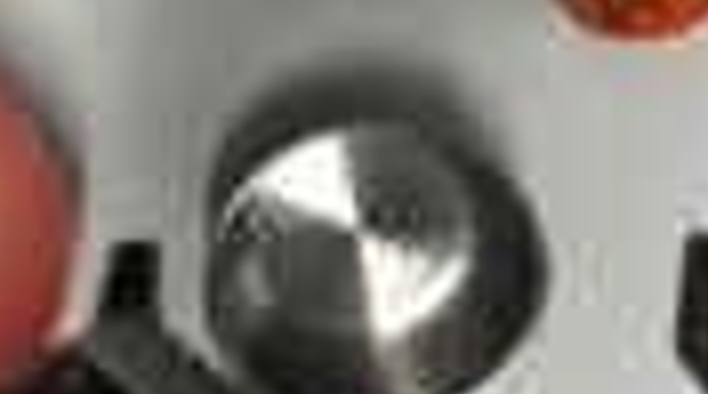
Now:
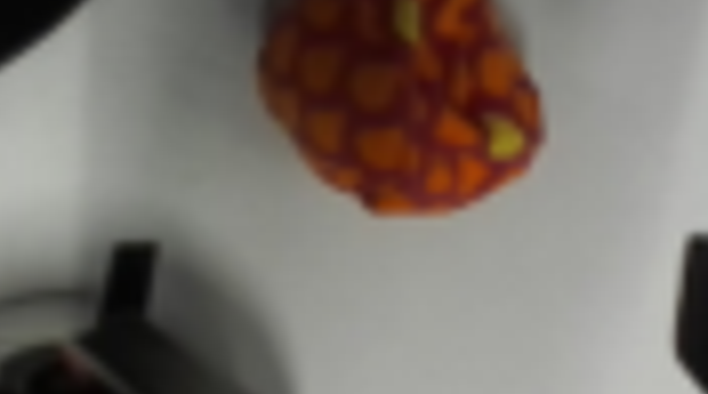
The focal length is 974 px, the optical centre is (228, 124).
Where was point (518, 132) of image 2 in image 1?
out of view
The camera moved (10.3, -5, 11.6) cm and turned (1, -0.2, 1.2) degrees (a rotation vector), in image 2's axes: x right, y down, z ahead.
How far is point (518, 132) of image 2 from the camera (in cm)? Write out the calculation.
Match in image 1: out of view, so can't triangulate
Depth ≈ 21.4 cm
